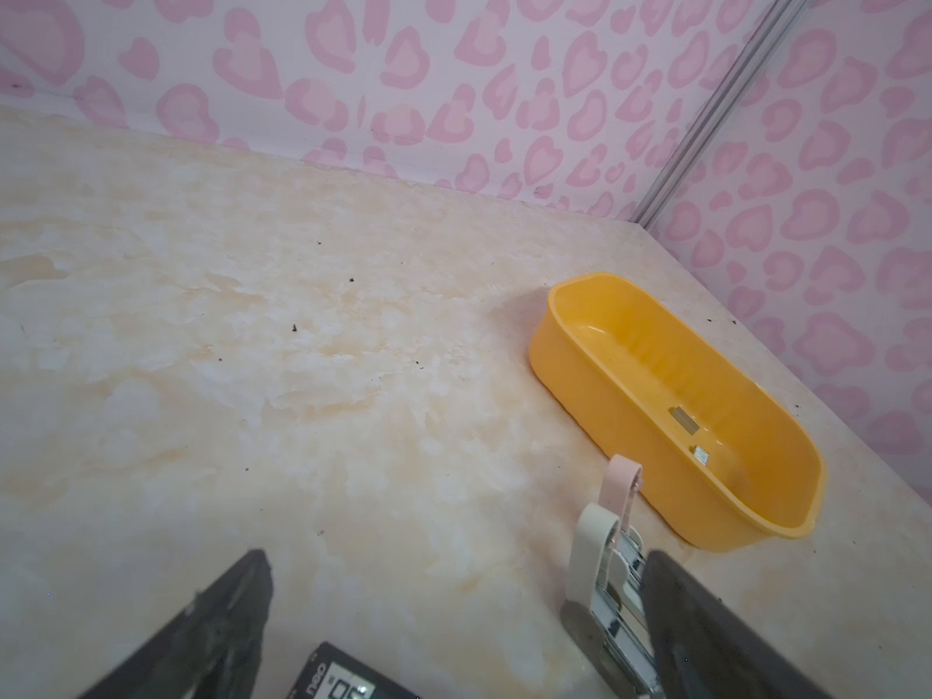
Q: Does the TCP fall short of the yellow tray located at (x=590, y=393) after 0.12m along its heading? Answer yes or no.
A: Yes
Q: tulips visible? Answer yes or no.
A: No
